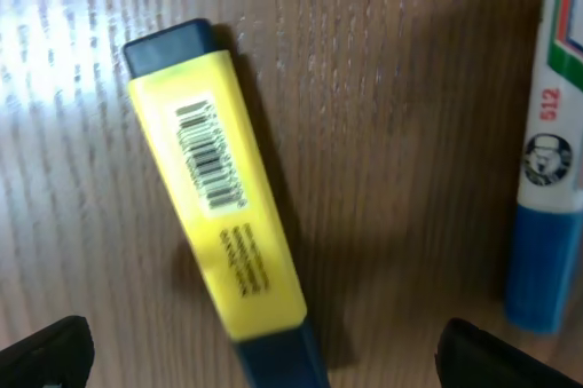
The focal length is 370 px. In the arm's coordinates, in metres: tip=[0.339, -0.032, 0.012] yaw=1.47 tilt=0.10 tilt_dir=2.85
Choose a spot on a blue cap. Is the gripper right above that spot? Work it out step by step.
Blue cap: at (545, 269)
Going straight down, the gripper lands at: (257, 317)
Error right in the picture ≈ 0.079 m
Error up in the picture ≈ 0.014 m
Picture right, in the arm's axes = (cos(yaw), sin(yaw)) = (cos(1.47), sin(1.47)) = (0.101, 0.995)
Picture up, in the arm's axes = (-sin(yaw), cos(yaw)) = (-0.995, 0.101)
Move = error right · picture right + error up · picture up = 0.079 · (0.101, 0.995) + 0.014 · (-0.995, 0.101) = (-0.006, 0.080) m
New position = tip + move = (0.339, -0.032) + (-0.006, 0.080) = (0.333, 0.048) m
Length of the move = √((-0.006)² + 0.080²) = 0.080 m
Lined up (within 0.02 m)? 0.080 ≥ 0.02, so no
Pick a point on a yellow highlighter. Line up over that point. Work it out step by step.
Yellow highlighter: at (219, 218)
Going straight down, the gripper lands at: (257, 317)
Error right in the picture ≈ -0.010 m
Error up in the picture ≈ 0.029 m
Picture right, in the arm's axes = (cos(yaw), sin(yaw)) = (cos(1.47), sin(1.47)) = (0.101, 0.995)
Picture up, in the arm's axes = (-sin(yaw), cos(yaw)) = (-0.995, 0.101)
Move = error right · picture right + error up · picture up = -0.010 · (0.101, 0.995) + 0.029 · (-0.995, 0.101) = (-0.030, -0.007) m
New position = tip + move = (0.339, -0.032) + (-0.030, -0.007) = (0.309, -0.039) m
Length of the move = √((-0.030)² + (-0.007)²) = 0.031 m
Lined up already (within 0.02 m)? 0.031 ≥ 0.02, so no
